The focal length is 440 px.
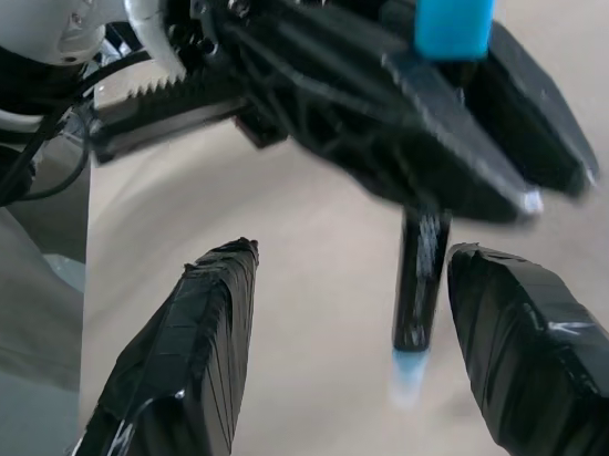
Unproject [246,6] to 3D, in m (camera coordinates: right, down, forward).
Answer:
(-0.013, -0.050, 0.097)

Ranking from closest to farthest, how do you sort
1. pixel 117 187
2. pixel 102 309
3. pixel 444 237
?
1. pixel 444 237
2. pixel 102 309
3. pixel 117 187

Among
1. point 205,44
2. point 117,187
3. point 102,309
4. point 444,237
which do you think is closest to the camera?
point 444,237

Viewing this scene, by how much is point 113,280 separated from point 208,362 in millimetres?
260

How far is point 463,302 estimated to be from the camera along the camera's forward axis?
0.088 metres

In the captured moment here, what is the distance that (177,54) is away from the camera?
0.396 ft

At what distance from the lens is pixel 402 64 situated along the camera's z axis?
7.2 centimetres

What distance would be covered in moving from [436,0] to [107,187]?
1.193ft

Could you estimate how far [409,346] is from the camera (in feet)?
0.347

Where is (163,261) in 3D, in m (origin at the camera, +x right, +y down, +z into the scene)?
(-0.090, 0.022, 0.280)

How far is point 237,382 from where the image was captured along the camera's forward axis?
3.07 inches

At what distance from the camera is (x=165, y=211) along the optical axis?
1.025 feet

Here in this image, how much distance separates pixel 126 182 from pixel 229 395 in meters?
0.334

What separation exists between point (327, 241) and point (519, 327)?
160mm

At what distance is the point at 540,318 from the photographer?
63 millimetres

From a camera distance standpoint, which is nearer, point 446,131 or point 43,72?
point 446,131

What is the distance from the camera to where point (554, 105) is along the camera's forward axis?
0.248 ft

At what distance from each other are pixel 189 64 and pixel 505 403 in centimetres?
11.0

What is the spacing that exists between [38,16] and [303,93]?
0.135 metres

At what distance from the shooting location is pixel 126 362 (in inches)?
2.45

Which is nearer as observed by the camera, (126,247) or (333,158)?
(333,158)

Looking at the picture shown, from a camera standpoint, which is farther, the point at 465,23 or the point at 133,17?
the point at 133,17

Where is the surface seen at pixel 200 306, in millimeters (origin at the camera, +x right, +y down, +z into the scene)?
(-16, 12, 68)
